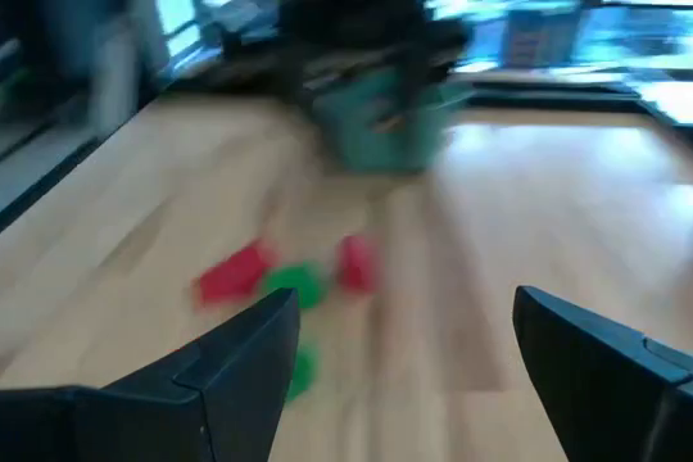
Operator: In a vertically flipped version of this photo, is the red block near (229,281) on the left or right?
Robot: left
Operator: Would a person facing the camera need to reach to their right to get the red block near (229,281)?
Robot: yes
